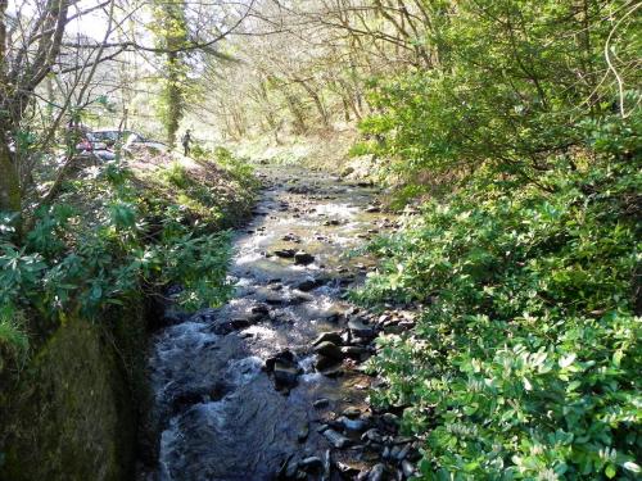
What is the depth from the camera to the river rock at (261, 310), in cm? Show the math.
Edge pixels: (251, 308), (269, 310)
Physical span parallel to the image plane: about 34.4 cm
Span in pixels = sqrt((269 - 251)^2 + (310 - 308)^2) = 18 px
Focal length: about 420 px
Depth = focal length * physical span / span in pixels = 420 * 34.4 / 18 = 802.7 cm
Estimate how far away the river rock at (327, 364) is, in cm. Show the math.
Edge pixels: (315, 362), (340, 362)
Physical span parallel to the image plane: about 36.1 cm
Span in pixels = 340 - 315 = 25 px
Depth = focal length * physical span / span in pixels = 420 * 36.1 / 25 = 606.5 cm
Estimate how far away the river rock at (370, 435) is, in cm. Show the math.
Edge pixels: (361, 436), (383, 438)
Physical span parallel to the image plane: about 25.3 cm
Span in pixels = sqrt((383 - 361)^2 + (438 - 436)^2) = 22 px
Depth = focal length * physical span / span in pixels = 420 * 25.3 / 22 = 483.0 cm
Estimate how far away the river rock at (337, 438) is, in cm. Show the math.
Edge pixels: (323, 431), (346, 446)
Physical span parallel to the image plane: about 31.5 cm
Span in pixels = sqrt((346 - 323)^2 + (446 - 431)^2) = 27 px
Depth = focal length * physical span / span in pixels = 420 * 31.5 / 27 = 490.0 cm
